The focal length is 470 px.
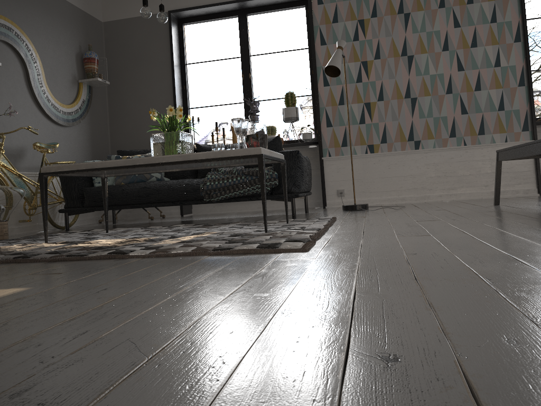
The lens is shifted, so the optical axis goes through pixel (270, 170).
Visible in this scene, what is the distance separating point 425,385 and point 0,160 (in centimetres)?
428

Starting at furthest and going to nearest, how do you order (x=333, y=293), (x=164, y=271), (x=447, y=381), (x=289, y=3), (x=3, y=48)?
(x=289, y=3)
(x=3, y=48)
(x=164, y=271)
(x=333, y=293)
(x=447, y=381)

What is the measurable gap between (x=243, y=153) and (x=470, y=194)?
3.45 meters

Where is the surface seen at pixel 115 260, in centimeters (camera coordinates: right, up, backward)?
(-68, -39, -205)

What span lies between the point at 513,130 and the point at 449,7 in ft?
5.07

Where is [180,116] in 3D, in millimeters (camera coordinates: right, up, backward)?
(-594, 361, -3101)

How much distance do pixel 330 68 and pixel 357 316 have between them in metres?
3.92

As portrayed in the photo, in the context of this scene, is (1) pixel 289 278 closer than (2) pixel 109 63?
Yes

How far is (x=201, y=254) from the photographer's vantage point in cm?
200

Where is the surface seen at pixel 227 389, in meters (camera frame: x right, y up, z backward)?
(-0.06, -0.29, -0.62)

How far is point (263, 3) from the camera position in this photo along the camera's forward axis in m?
5.84

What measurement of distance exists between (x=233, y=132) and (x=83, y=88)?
6.12ft

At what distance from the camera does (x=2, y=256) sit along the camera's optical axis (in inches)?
91.9

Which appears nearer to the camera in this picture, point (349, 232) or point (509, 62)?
point (349, 232)

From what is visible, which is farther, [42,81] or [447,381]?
[42,81]

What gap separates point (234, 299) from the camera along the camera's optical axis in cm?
114

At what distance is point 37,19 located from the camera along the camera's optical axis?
16.2 ft

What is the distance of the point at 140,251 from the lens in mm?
2142

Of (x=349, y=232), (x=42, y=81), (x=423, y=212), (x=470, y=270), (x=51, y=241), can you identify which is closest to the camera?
(x=470, y=270)

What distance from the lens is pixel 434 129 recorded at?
5.28 meters

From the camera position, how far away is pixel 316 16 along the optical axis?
5.59 metres

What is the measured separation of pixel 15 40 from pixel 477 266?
4691 mm

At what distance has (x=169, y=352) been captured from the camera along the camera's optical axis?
2.59 ft
